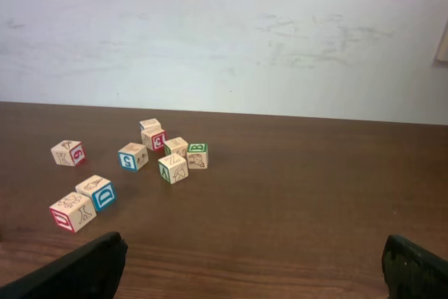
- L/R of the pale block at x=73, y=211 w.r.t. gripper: left
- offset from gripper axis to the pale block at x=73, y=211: 202 mm to the left; 117 mm down
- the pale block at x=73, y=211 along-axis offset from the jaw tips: 170 mm
